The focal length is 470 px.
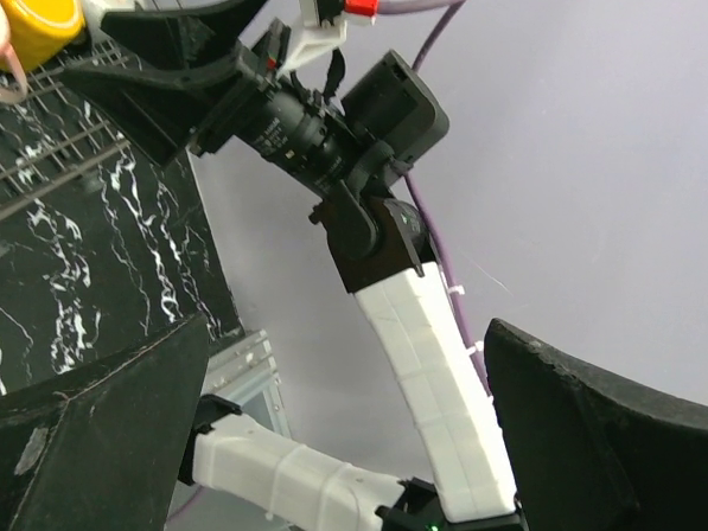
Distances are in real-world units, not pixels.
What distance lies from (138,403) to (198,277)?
0.60 meters

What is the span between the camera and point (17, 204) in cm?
46.7

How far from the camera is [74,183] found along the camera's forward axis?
1.726 ft

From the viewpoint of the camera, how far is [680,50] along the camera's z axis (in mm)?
456

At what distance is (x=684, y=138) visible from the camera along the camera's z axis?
1.545 ft

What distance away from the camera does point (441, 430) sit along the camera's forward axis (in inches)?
12.89

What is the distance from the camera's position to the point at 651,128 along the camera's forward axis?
48.1cm

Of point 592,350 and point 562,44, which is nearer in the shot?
point 562,44

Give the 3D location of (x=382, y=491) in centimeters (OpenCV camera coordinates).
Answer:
(2.3, 18.4, 37.5)

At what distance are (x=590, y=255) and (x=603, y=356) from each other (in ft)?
0.41

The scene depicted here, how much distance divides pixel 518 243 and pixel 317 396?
402mm

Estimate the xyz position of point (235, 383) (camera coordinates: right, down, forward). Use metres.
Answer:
(-0.179, 0.178, 0.699)

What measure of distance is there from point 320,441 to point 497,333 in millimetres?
698

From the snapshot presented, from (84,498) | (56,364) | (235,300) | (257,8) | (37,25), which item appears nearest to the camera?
(84,498)

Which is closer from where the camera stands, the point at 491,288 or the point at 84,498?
the point at 84,498

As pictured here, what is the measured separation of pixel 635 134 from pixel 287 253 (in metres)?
0.47

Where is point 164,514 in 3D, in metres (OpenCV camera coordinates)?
(-0.049, 0.064, 0.116)

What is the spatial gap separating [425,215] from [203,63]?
0.21 m

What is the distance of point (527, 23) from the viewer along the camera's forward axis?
51.1cm

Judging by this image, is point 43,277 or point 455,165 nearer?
point 43,277

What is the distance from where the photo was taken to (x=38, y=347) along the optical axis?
461 mm

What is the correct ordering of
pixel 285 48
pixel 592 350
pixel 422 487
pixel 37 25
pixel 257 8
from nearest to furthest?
pixel 285 48 → pixel 257 8 → pixel 422 487 → pixel 37 25 → pixel 592 350

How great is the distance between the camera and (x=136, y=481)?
0.332ft
